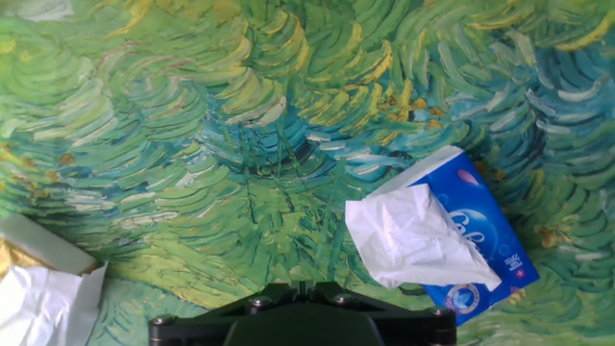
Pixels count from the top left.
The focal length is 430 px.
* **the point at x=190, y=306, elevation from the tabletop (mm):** 0
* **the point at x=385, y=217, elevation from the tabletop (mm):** 45
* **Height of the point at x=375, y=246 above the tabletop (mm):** 41
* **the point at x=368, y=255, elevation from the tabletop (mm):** 45
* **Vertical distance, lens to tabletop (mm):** 394
